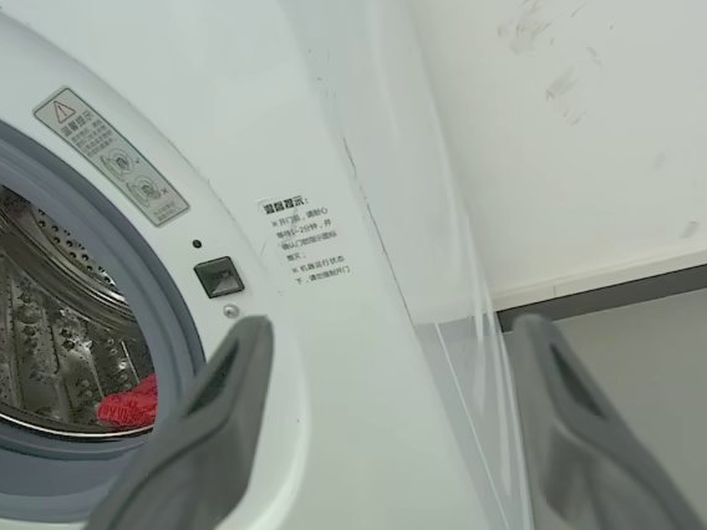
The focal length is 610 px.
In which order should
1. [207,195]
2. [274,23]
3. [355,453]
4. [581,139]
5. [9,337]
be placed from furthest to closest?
1. [581,139]
2. [9,337]
3. [355,453]
4. [207,195]
5. [274,23]

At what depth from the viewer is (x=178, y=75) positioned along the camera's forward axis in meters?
0.282

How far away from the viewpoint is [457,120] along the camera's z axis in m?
0.877

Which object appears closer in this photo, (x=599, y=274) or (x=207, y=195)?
(x=207, y=195)

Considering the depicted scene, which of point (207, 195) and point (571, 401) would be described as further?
point (207, 195)

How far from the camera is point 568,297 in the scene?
98.5 cm

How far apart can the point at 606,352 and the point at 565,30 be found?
45.8 cm

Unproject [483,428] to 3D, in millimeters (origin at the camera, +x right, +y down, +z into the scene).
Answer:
(103, 130, 481)

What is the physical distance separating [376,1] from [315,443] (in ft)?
1.119

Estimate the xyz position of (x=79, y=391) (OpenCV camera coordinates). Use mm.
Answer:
(-332, 153, 751)

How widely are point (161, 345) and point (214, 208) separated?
0.104 metres

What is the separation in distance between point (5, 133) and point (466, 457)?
12.63 inches

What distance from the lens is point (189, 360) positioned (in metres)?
0.388

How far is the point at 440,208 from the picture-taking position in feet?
1.848

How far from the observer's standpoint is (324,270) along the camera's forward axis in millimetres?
321

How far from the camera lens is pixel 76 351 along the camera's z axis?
79.6 centimetres

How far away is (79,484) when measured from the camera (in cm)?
48.9

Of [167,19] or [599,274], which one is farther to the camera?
[599,274]

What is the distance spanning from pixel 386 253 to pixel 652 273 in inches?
29.35

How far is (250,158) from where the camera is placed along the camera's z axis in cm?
29.7

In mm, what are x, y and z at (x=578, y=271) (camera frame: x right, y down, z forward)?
(354, 10, 959)

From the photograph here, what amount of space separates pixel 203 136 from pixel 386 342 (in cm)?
14.2

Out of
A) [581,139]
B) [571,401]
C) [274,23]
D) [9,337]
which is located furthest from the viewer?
[581,139]
